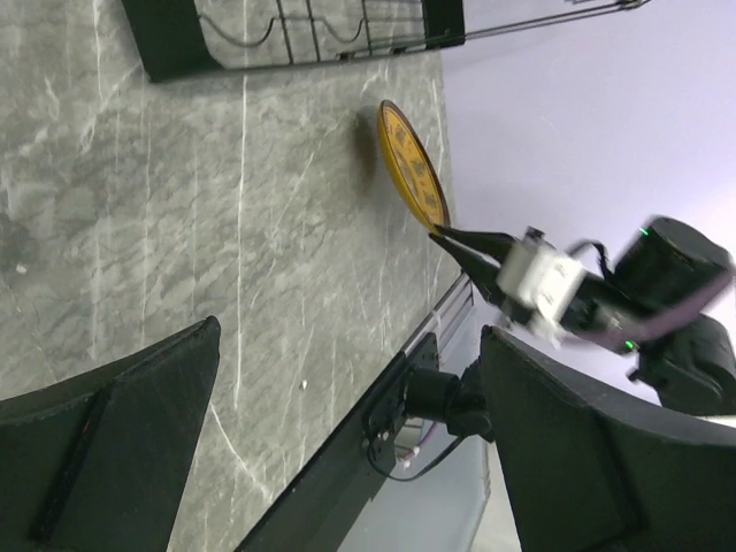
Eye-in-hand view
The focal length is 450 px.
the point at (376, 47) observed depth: 45.2 centimetres
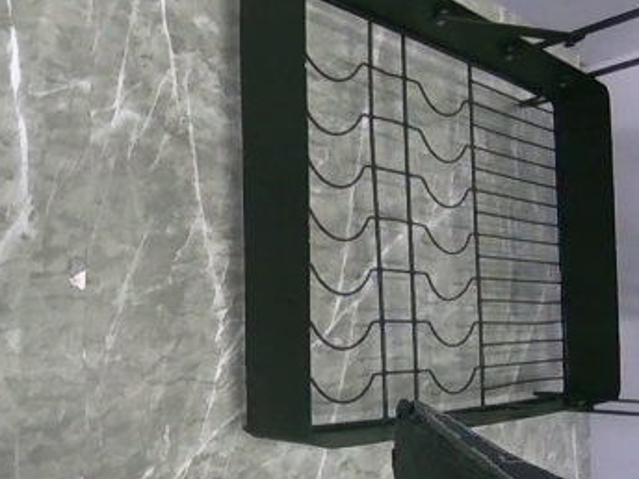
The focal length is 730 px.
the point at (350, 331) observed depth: 49.0 centimetres
